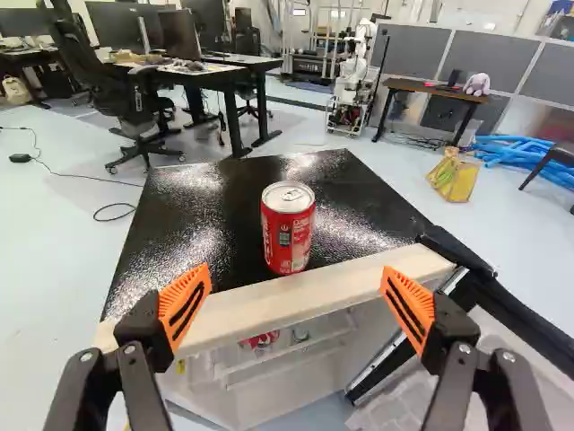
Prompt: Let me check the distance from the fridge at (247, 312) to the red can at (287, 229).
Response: 0.3 feet

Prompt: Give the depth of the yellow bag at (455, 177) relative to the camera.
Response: 5.7 feet

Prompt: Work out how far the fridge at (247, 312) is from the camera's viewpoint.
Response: 0.8 feet

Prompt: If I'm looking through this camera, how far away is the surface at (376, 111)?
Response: 9.9 feet

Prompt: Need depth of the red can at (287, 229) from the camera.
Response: 0.7 feet

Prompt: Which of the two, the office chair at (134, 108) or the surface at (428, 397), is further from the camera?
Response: the office chair at (134, 108)

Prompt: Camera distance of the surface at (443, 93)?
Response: 7.3 feet

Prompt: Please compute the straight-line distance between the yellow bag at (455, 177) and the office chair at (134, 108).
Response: 8.2 feet

